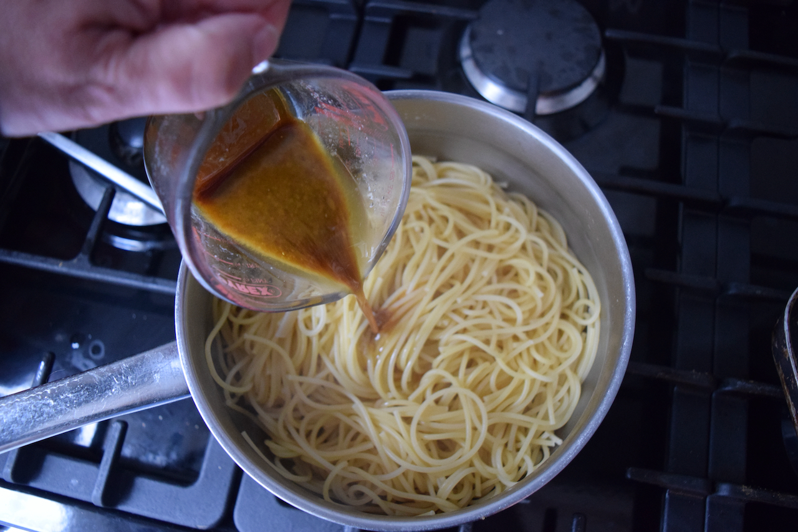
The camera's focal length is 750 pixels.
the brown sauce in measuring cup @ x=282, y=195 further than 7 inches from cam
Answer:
yes
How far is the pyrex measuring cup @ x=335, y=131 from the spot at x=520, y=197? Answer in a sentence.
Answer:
It's about 4.2 inches.
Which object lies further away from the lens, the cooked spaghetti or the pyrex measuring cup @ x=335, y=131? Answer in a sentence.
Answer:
The cooked spaghetti is farther.
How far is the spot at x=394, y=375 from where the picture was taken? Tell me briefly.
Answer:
13.0 inches.
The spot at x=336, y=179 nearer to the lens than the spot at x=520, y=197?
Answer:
yes
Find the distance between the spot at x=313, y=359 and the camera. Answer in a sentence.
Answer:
It's roughly 12.8 inches from the lens.
